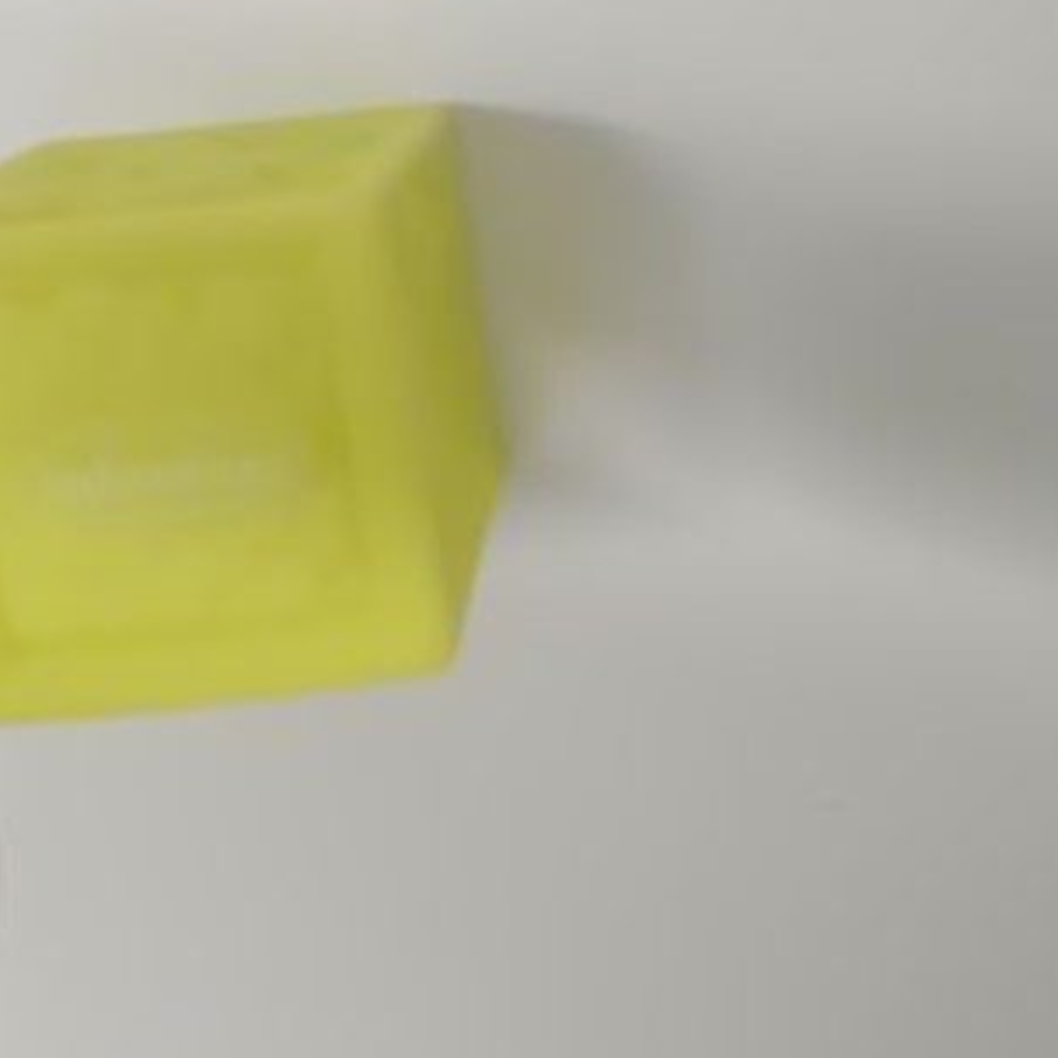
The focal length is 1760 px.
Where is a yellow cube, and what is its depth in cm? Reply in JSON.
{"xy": [186, 375], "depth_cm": 18.4}
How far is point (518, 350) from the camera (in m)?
0.235
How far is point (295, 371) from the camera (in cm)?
18.3
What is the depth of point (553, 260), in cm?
23.2
